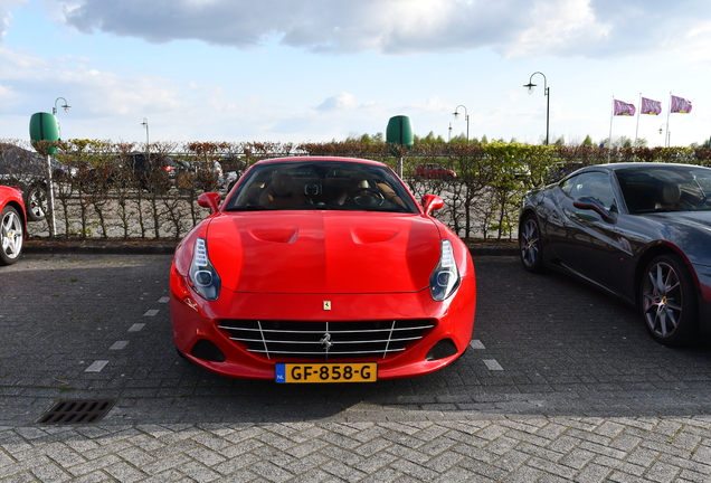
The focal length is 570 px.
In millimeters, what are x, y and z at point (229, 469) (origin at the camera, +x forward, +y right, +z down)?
(2746, -604, 1093)

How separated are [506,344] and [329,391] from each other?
5.65ft

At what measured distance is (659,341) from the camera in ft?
15.5

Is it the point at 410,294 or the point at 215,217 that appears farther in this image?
the point at 215,217

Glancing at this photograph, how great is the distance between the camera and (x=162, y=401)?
3.57 metres

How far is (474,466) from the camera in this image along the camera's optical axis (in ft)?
9.14

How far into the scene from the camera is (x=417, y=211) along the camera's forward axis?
4777mm

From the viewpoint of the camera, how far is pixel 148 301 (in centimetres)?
601

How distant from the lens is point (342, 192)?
16.2ft

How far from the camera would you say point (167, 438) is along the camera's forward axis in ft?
9.98

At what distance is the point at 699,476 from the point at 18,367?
4.32 metres

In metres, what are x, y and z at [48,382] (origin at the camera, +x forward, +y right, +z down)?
(3.88, -2.08, 0.96)

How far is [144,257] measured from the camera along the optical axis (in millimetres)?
8750

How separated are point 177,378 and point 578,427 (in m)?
2.59

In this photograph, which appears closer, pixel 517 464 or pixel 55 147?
pixel 517 464

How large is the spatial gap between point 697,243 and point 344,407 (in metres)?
3.01

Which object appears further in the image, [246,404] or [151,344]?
[151,344]

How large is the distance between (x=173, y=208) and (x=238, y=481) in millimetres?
7662

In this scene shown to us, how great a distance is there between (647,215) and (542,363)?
76.8 inches

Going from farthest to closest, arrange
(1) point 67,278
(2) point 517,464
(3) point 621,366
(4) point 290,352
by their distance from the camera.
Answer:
1. (1) point 67,278
2. (3) point 621,366
3. (4) point 290,352
4. (2) point 517,464

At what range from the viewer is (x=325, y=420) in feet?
10.8

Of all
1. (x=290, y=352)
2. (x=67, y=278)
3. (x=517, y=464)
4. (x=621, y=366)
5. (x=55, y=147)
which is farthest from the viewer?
(x=55, y=147)

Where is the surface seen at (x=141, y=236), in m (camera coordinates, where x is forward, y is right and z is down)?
(10.16, -3.80, -0.09)
